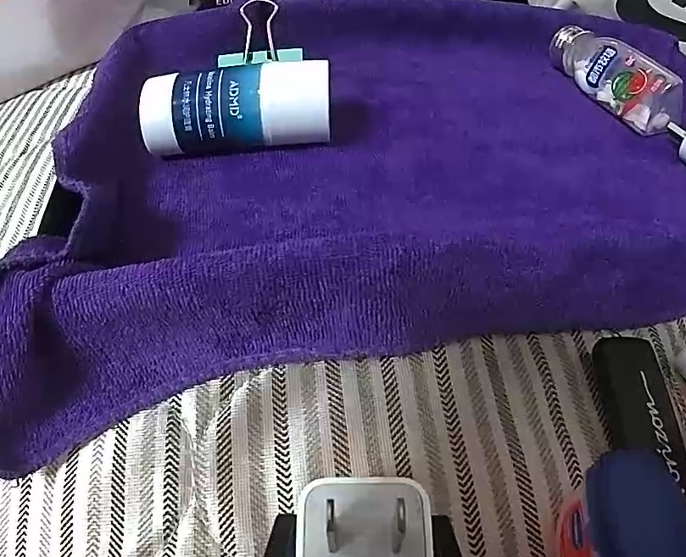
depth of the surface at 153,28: 256 mm
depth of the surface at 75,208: 151 mm
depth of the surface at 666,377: 147 mm
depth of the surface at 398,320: 141 mm
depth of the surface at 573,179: 208 mm
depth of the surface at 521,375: 148 mm
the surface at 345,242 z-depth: 130 mm
